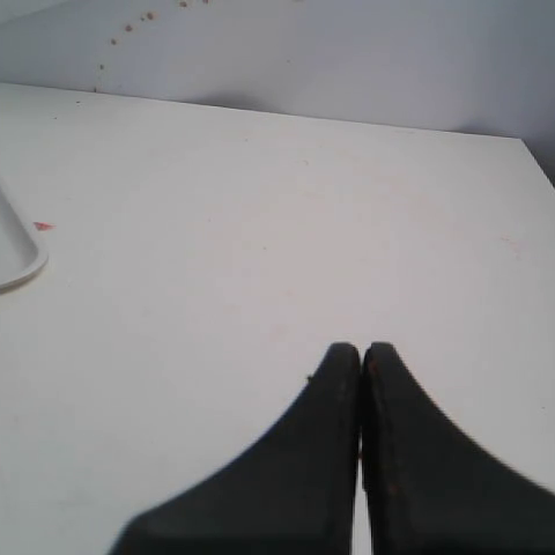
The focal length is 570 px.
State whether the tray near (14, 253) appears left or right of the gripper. left
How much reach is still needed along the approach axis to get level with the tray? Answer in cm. approximately 28.7 cm
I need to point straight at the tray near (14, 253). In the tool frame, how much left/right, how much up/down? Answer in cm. left 24.0 cm, down 7.0 cm
